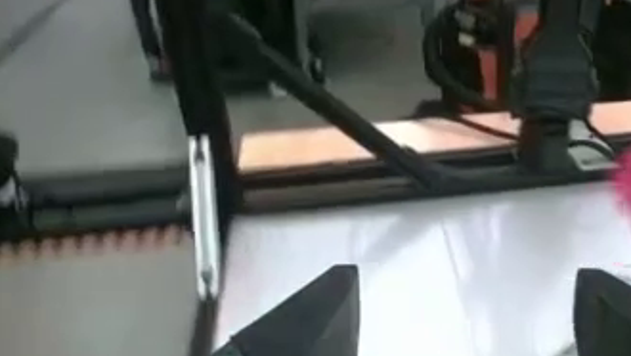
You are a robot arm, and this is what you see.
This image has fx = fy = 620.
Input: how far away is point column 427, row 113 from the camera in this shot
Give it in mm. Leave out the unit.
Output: 2392
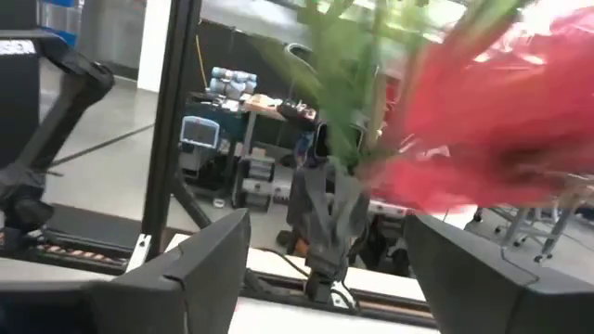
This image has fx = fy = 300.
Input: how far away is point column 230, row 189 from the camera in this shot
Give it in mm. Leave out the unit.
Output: 2785
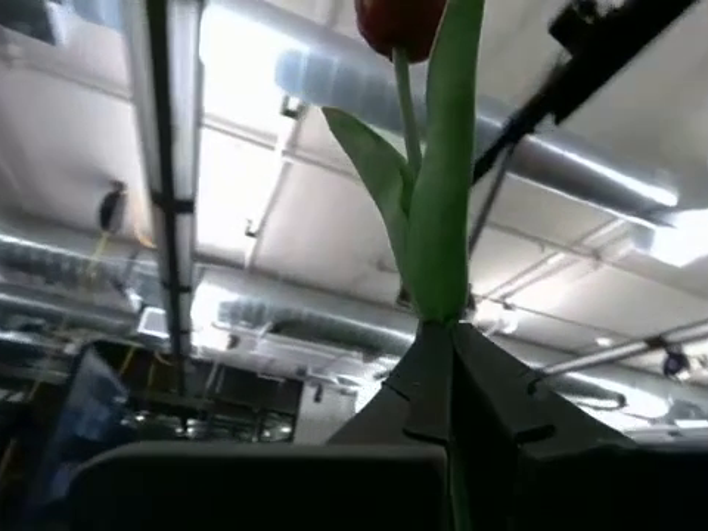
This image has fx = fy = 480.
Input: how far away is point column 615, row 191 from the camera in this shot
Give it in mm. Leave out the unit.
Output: 2155
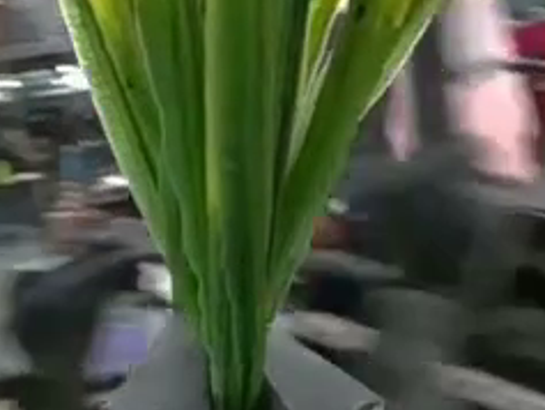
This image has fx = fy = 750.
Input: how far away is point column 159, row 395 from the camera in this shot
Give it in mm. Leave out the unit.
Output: 76
